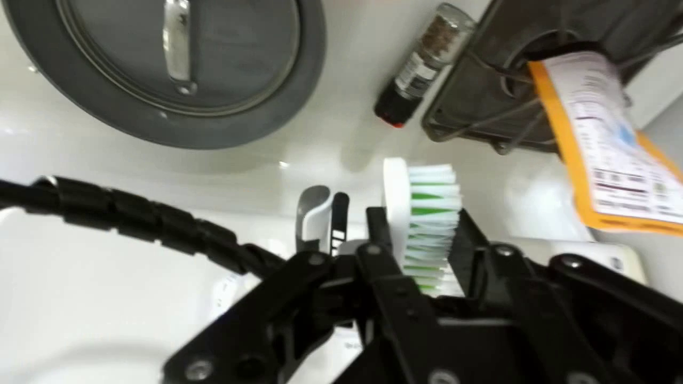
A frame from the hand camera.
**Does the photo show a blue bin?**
no

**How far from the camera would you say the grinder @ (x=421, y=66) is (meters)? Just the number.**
0.363

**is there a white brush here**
yes

